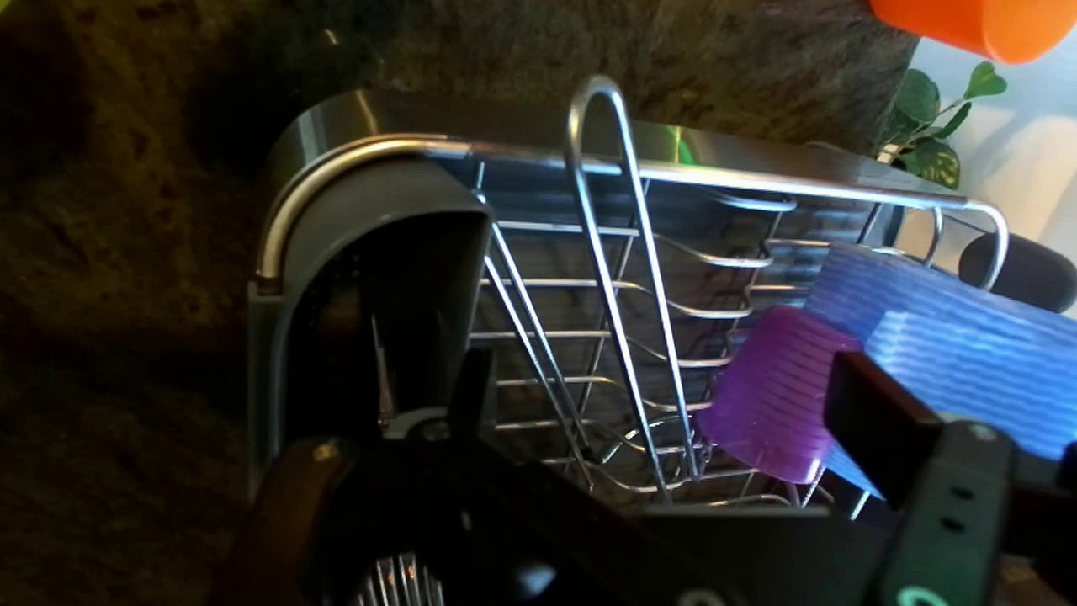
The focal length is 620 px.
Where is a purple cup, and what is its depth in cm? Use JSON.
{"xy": [761, 423], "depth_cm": 34.1}
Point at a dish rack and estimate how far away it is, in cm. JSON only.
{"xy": [667, 228], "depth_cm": 31.8}
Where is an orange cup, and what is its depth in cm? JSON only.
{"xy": [1007, 30], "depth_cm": 29.7}
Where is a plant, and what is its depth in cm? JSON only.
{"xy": [918, 150], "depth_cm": 54.7}
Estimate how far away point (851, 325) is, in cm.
35.5
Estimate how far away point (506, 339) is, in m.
0.323
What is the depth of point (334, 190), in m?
0.177
